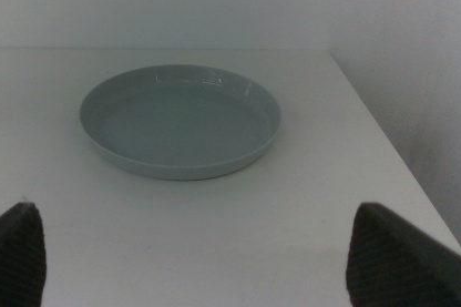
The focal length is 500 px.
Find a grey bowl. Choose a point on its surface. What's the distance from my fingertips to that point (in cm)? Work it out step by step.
Where the fingertips would meet: at (198, 240), depth ≈ 11.9 cm
Grey bowl: at (182, 120), depth ≈ 48.4 cm
Forward = object depth - fingertip depth = 48.4 - 11.9 = 36.5 cm
Right of the fingertips ≈ 0.4 cm
Down from the fingertips ≈ -1.8 cm
Straight-line distance = √(forward² + right² + down²) = √(36.5² + 0.4² + (-1.8)²) = 36.5 cm
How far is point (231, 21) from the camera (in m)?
0.637
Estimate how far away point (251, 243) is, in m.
0.354
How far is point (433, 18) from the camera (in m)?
0.638
